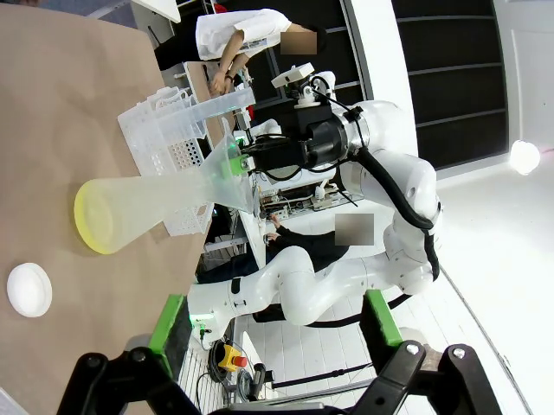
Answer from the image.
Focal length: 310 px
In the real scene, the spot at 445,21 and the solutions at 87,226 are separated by 5.2 m, point to point.
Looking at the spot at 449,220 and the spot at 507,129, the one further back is the spot at 507,129.
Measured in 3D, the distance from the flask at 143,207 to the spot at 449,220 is 4.3 m.
